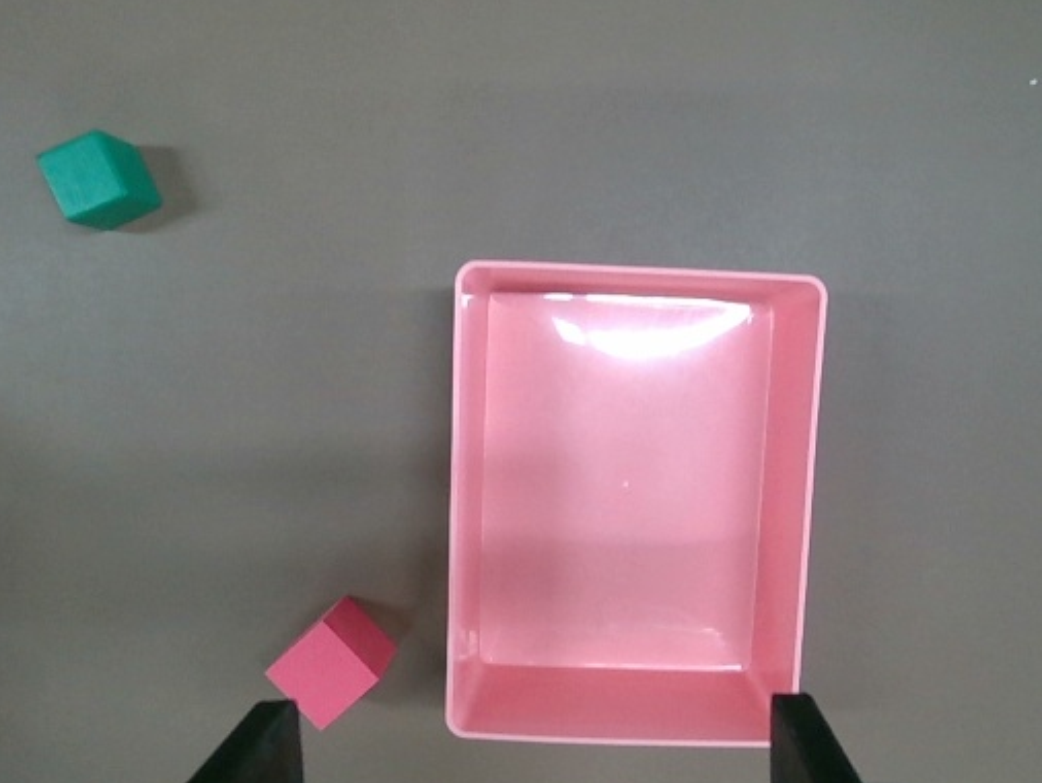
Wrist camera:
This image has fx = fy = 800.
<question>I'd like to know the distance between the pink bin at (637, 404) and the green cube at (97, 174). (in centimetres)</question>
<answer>41.5 cm</answer>
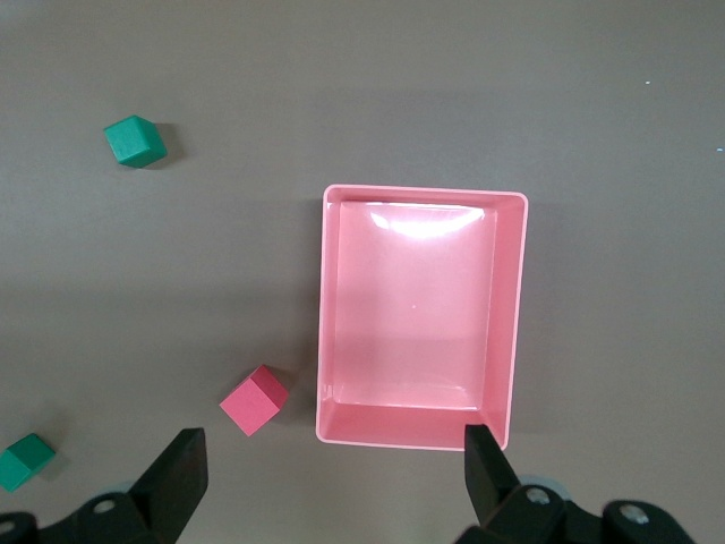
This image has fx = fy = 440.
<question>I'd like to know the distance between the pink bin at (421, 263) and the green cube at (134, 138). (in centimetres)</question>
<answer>41.7 cm</answer>
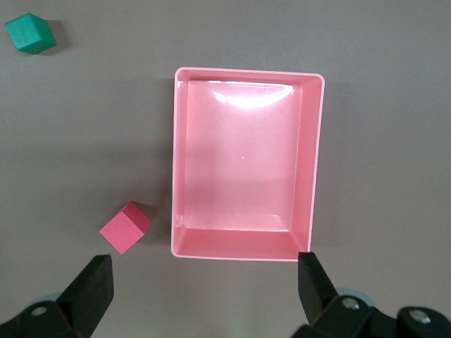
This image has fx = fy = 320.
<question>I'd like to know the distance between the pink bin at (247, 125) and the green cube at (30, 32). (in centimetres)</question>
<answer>41.3 cm</answer>
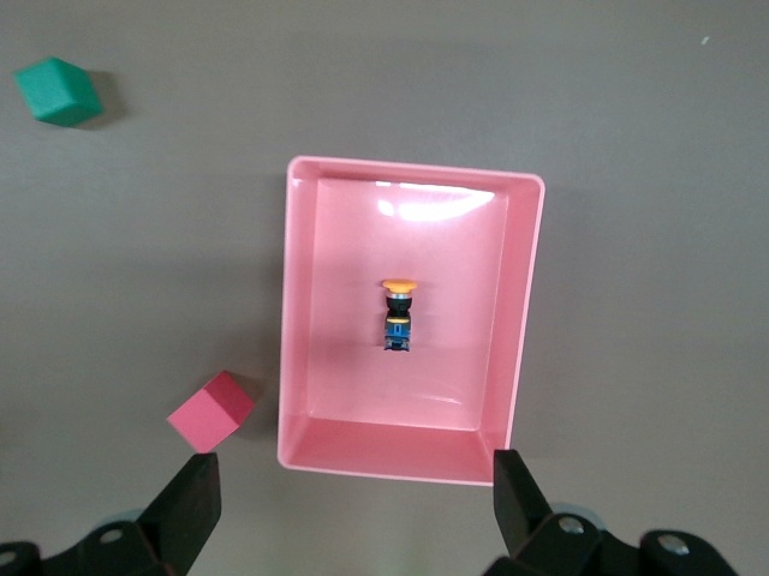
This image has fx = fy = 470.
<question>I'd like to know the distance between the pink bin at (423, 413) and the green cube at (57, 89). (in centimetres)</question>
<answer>53.7 cm</answer>
